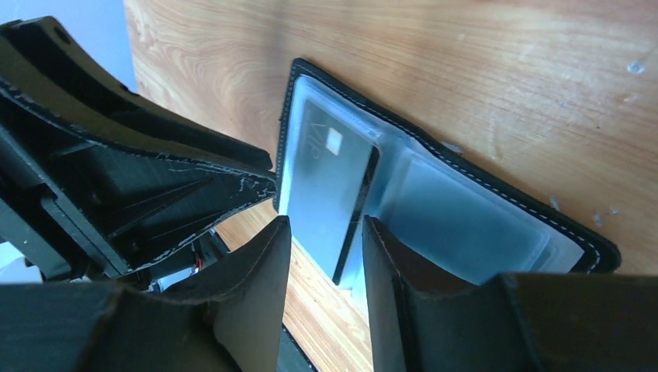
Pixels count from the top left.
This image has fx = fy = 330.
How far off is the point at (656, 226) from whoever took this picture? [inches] ~3.3in
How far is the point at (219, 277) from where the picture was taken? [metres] ~0.080m
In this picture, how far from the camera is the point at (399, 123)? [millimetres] ~135mm
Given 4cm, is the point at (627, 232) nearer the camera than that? no
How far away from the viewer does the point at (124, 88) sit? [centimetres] ~16.0cm
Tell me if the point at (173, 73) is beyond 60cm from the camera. no
